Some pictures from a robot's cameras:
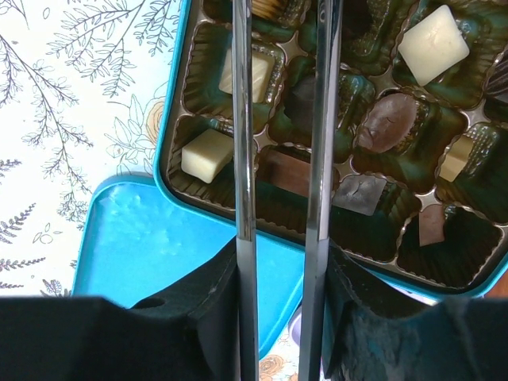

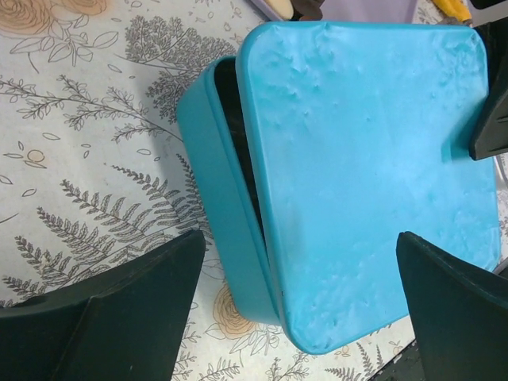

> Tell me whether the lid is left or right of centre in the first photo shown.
left
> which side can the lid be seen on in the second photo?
right
